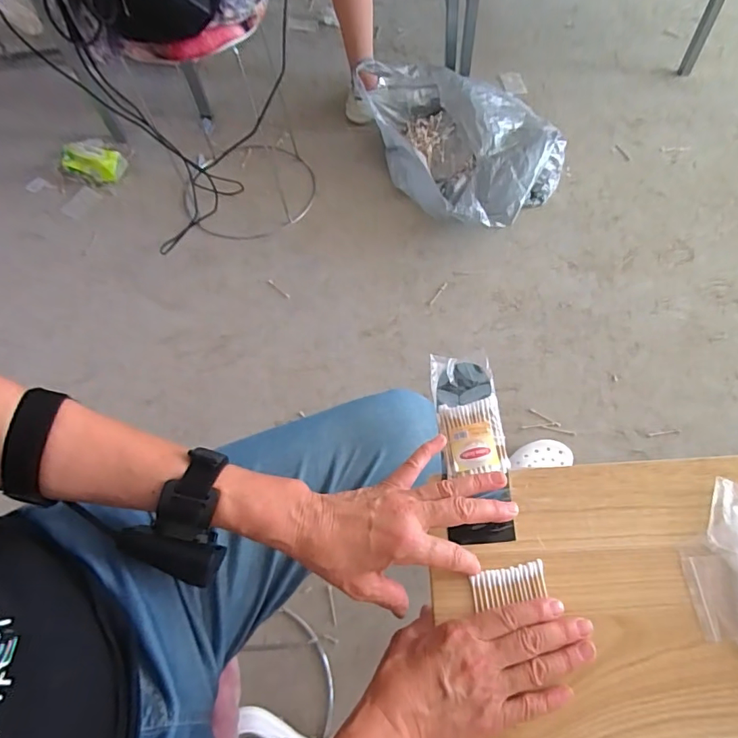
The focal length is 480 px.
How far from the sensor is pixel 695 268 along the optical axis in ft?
3.801

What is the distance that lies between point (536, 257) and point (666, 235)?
366mm

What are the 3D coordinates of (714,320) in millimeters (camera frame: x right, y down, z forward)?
(831, -116, 1068)

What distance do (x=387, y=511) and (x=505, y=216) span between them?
1.021 metres

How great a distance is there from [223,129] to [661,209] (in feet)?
4.483

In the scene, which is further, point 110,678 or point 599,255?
point 599,255

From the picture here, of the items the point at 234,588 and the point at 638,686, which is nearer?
the point at 638,686

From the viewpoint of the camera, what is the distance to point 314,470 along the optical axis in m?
0.464

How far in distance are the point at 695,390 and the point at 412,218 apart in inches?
32.39

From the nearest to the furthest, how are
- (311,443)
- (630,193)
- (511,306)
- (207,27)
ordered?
(311,443)
(207,27)
(511,306)
(630,193)

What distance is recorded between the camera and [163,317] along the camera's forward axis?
1197mm

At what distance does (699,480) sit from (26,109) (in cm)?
193.5

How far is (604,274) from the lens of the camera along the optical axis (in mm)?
1170

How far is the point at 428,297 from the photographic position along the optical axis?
1168mm

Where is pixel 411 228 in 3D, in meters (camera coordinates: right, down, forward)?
(0.122, -0.365, 1.309)

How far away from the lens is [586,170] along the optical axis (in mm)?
1331

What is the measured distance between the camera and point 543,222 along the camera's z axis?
125.5 centimetres

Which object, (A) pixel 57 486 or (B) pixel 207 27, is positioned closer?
(A) pixel 57 486

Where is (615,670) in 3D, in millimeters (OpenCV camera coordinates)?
(197, 242, 336)

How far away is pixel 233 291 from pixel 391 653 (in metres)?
1.030

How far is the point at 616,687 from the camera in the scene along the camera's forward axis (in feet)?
1.081

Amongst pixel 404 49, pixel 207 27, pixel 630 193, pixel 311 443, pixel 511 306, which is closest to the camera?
pixel 311 443

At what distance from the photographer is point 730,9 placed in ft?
5.351
